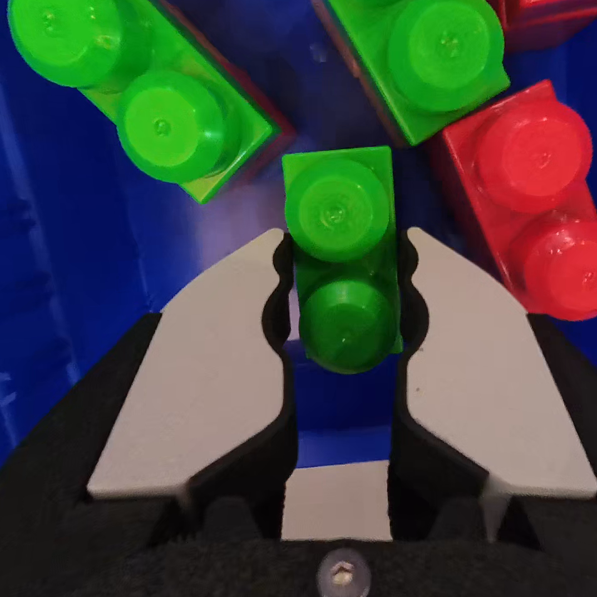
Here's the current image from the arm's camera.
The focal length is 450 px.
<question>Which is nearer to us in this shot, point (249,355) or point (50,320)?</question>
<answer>point (249,355)</answer>
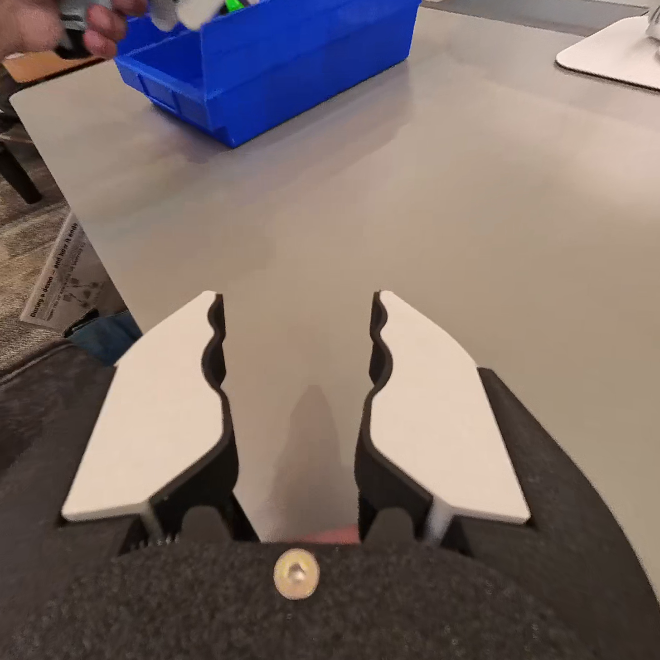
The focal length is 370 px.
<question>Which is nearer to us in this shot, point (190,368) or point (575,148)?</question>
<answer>point (190,368)</answer>
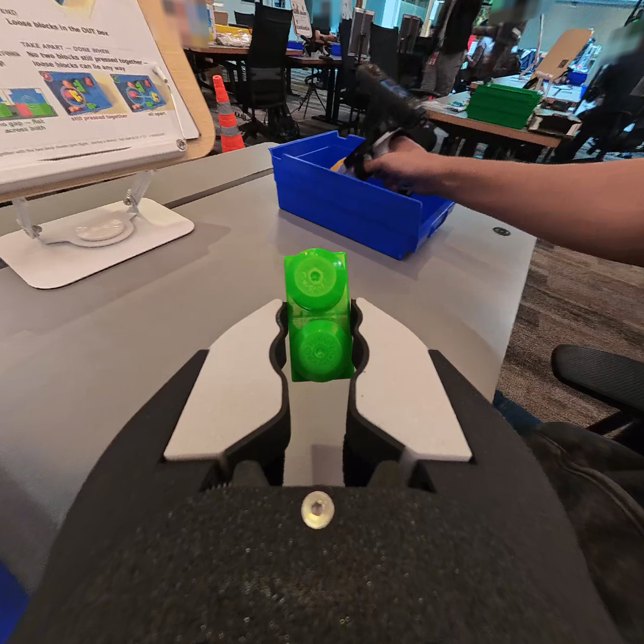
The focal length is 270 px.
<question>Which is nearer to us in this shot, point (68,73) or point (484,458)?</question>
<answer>point (484,458)</answer>
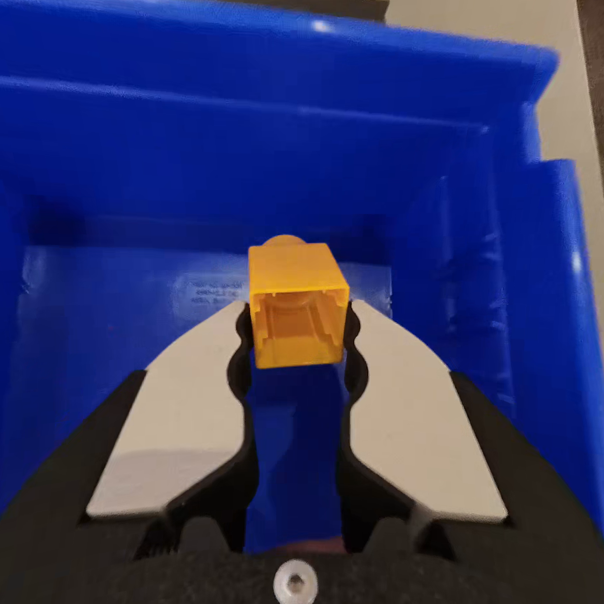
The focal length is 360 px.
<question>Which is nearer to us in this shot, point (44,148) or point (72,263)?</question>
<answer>point (44,148)</answer>
